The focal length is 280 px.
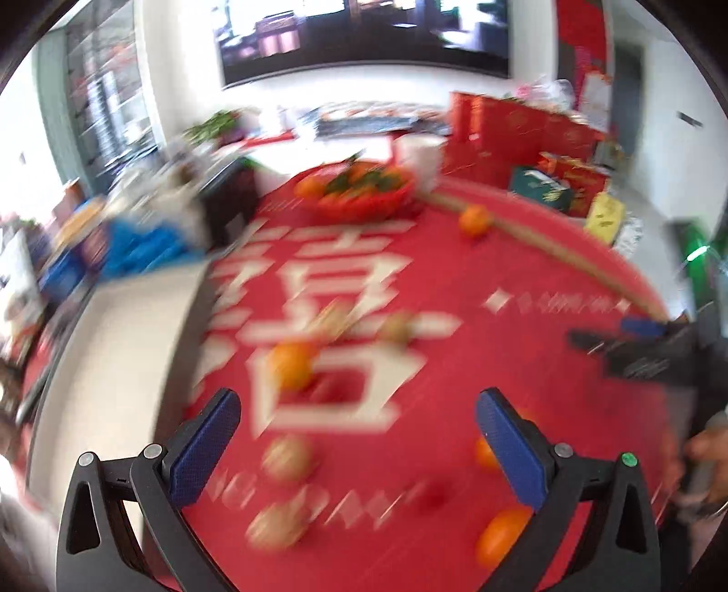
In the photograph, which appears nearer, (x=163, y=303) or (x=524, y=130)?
(x=163, y=303)

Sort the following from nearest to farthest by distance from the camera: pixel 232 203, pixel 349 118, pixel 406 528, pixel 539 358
1. pixel 406 528
2. pixel 539 358
3. pixel 232 203
4. pixel 349 118

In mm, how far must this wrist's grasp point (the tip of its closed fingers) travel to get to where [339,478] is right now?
74

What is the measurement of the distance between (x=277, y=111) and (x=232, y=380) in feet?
5.692

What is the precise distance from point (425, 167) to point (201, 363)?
387 millimetres

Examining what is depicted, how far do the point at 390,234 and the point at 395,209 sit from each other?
0.034 m

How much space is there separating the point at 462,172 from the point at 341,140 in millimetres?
707

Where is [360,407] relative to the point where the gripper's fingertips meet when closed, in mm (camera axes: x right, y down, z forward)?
(3, 32, 55)

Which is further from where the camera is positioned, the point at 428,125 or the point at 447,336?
the point at 428,125

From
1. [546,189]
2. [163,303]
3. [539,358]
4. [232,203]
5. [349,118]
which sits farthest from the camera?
[349,118]

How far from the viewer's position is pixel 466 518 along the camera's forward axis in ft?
0.414

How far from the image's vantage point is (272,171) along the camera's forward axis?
0.445 m

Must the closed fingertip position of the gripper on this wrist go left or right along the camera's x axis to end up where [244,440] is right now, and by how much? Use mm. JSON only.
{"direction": "left", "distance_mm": 79}

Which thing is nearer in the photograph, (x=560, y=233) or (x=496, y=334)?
(x=496, y=334)

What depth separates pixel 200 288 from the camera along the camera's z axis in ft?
0.741

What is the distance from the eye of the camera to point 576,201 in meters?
1.117

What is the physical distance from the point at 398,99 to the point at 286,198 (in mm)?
1581

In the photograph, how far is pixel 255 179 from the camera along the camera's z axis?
38.3 centimetres

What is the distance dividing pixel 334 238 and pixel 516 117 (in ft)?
4.427

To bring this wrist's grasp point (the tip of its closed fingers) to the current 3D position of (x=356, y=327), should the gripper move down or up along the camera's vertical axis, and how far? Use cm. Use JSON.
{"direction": "up", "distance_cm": 2.1}

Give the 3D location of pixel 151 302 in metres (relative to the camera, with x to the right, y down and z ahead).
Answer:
(-0.245, -0.011, 0.269)

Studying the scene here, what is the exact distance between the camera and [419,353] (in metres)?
0.213

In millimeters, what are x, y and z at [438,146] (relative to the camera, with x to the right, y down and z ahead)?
(122, -244, 352)

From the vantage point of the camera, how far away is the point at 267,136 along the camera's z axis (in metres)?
1.443

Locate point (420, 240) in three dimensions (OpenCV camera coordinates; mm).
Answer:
(75, -84, 318)

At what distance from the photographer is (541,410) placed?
16.7 centimetres

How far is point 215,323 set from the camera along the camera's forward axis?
0.810 ft
